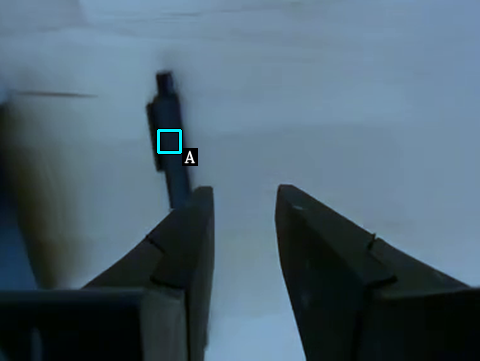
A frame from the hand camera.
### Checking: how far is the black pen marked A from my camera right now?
Approximately 6.6 inches.

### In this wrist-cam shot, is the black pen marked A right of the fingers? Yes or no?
No.

